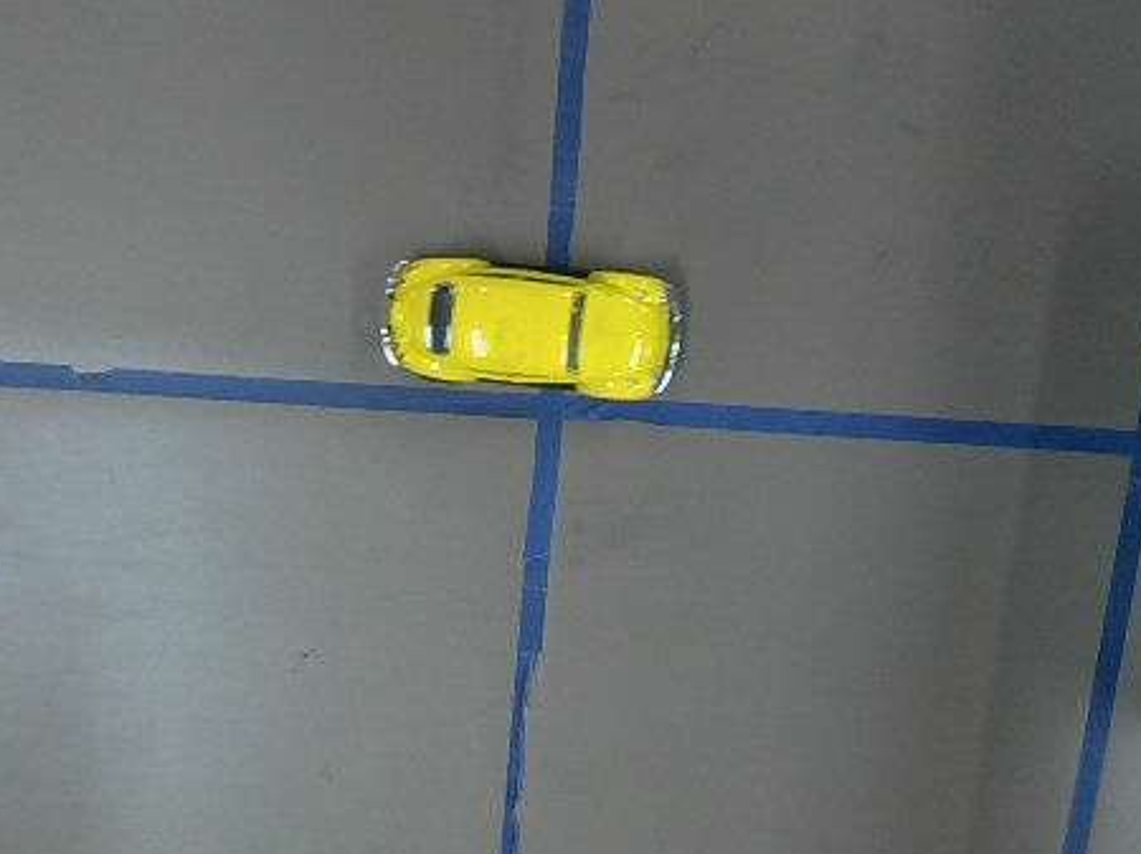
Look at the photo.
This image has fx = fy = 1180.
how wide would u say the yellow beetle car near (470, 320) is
4.3 cm, roughly.
